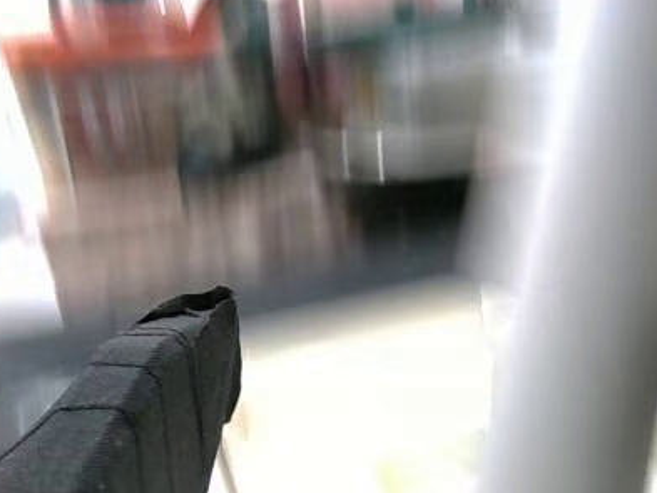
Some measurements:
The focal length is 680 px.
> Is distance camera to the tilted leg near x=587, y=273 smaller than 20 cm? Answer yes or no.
yes
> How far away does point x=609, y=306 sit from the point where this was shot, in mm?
~108 mm
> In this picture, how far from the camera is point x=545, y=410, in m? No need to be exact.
~0.11 m
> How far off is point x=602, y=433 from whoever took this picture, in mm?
~102 mm
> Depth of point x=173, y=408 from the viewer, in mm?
~82 mm
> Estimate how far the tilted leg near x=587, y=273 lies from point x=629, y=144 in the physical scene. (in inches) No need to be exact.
~1 in
